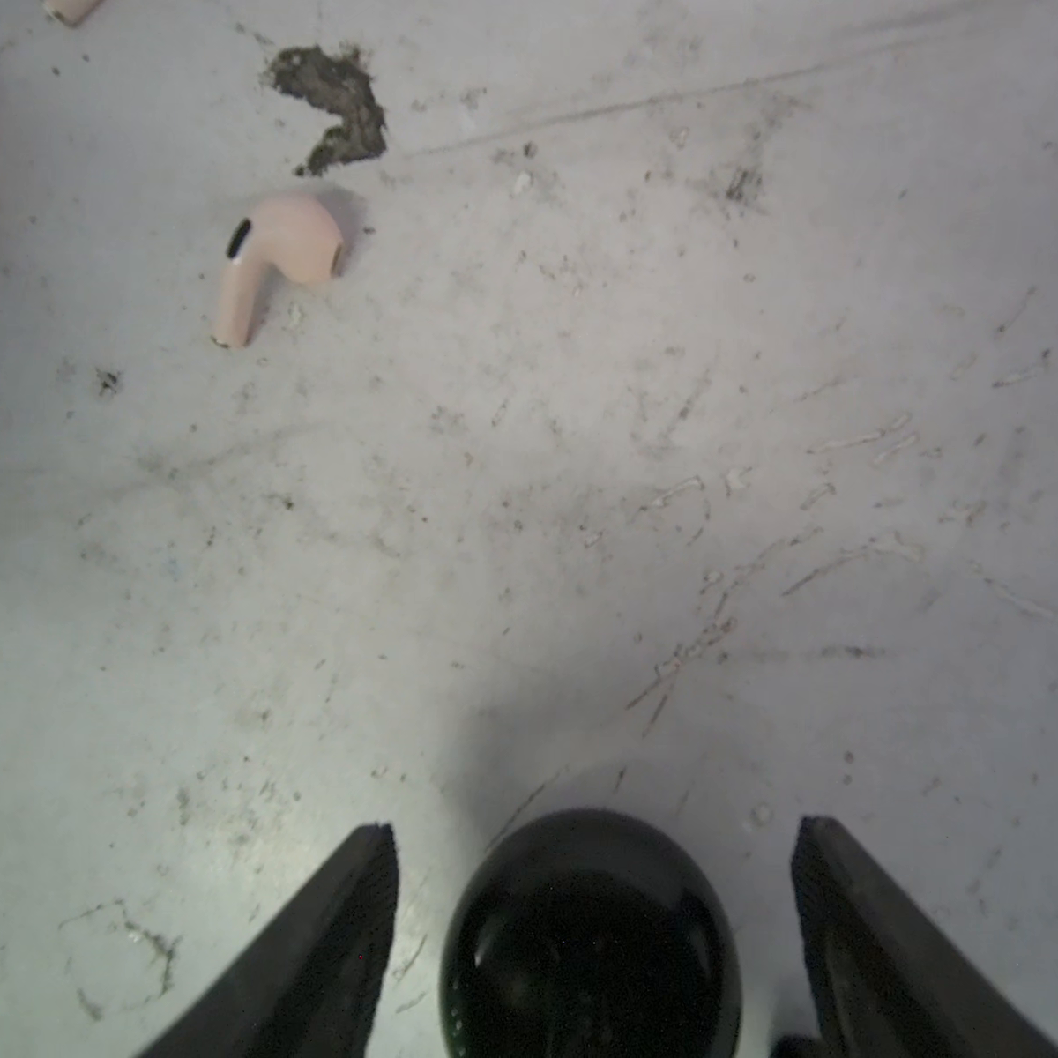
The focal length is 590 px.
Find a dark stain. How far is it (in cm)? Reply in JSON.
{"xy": [331, 82], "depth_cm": 12.7}
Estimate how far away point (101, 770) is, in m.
0.12
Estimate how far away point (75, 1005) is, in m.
0.12
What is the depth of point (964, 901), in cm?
10.6
